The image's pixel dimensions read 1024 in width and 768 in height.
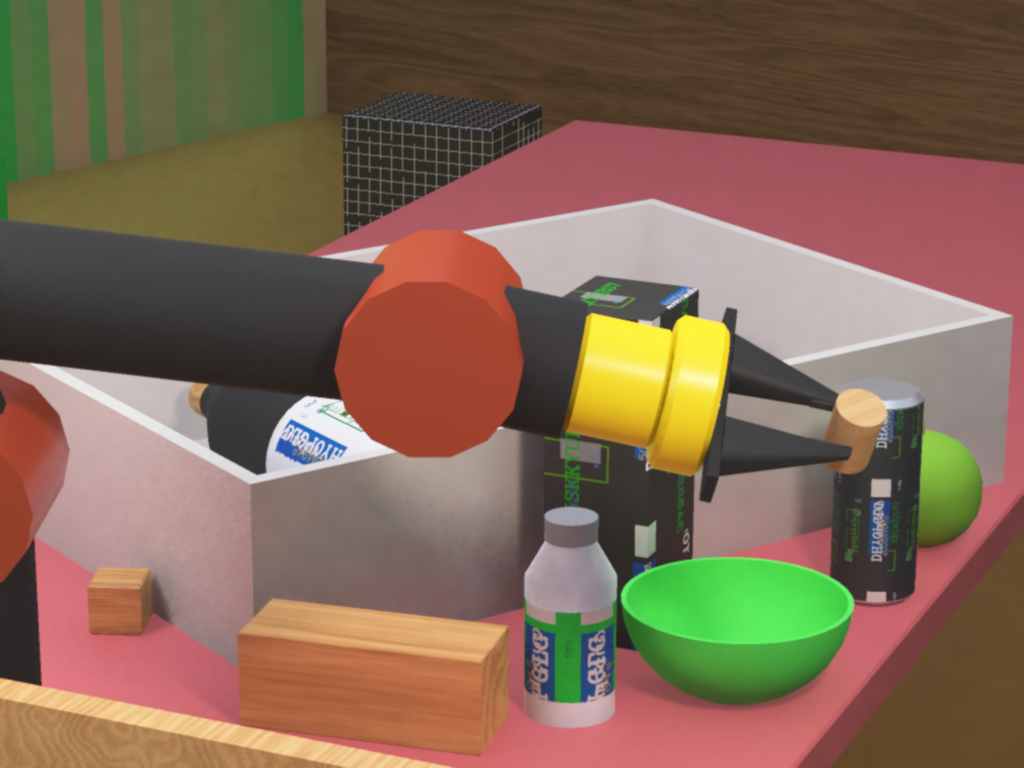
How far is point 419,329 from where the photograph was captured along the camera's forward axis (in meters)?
1.385

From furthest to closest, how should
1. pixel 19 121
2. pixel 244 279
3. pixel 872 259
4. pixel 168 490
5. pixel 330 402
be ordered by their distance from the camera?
pixel 19 121
pixel 872 259
pixel 330 402
pixel 168 490
pixel 244 279

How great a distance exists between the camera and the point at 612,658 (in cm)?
162.4

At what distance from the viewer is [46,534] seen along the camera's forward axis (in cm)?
189.1

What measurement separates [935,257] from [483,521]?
93.8 cm

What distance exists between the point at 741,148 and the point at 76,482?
1.297 meters

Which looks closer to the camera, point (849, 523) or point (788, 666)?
point (788, 666)

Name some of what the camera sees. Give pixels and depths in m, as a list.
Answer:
- cube (119, 601): 1.738 m
- cylinder (855, 427): 1.423 m

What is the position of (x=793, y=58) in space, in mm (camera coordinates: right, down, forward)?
(521, -602, 5364)

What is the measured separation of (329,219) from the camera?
5.335 m

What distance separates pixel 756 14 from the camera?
5398 mm

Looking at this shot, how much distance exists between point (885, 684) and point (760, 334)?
20.25 inches

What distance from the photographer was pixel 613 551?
5.617ft

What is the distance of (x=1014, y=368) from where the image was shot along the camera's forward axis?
2.266 meters

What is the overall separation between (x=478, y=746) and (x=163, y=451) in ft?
0.945

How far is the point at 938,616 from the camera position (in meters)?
1.821

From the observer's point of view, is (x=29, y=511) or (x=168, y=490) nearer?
(x=29, y=511)

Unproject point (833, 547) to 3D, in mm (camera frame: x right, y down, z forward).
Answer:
(199, 101, 1799)
